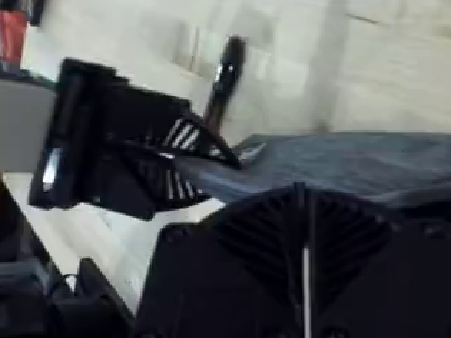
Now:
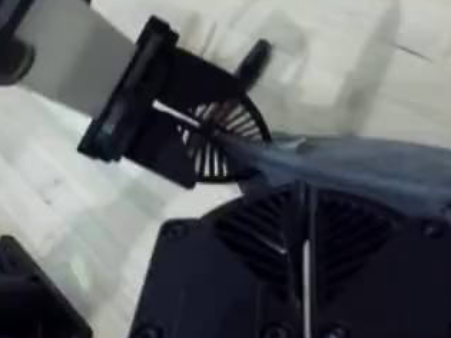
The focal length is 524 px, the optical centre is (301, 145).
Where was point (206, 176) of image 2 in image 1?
[172, 201]
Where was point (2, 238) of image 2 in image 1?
[82, 261]
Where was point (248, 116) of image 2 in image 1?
[200, 134]
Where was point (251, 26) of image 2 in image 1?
[225, 24]
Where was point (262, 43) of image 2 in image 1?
[234, 40]
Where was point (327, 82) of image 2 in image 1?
[294, 71]
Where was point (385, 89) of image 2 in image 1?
[346, 68]
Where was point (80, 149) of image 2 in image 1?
[33, 203]
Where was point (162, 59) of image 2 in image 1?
[86, 100]
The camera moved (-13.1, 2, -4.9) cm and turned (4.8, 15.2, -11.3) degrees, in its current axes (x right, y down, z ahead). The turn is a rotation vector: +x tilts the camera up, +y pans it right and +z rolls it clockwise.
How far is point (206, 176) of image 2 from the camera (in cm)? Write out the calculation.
Match in image 1: (172, 201)
Lens distortion: small
With the camera's turn undone = (172, 201) rotated by (-4.8, -15.2, 11.3) degrees = (-6, 210)
Disparity in x = -6 - 206 = -212 px
Pixels from centre = -6 - 301 = -307 px
Depth = (focal length * move right - pixels from centre * move ahead) / disparity = (524 * (-13.1) - (-307) * (-4.9)) / (-212) = (-6864.4 - 1504.3) / (-212) = -8368.7 / (-212) = 39.5 cm
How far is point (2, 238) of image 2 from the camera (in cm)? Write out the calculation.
Match in image 1: (82, 261)
Lens distortion: small
With the camera's turn undone = (82, 261) rotated by (-4.8, -15.2, 11.3) degrees = (-142, 263)
Disparity in x = -142 - 2 = -144 px
Pixels from centre = -142 - 301 = -443 px
Depth = (focal length * move right - pixels from centre * move ahead) / disparity = (524 * (-13.1) - (-443) * (-4.9)) / (-144) = (-6864.4 - 2170.7) / (-144) = -9035.1 / (-144) = 62.7 cm
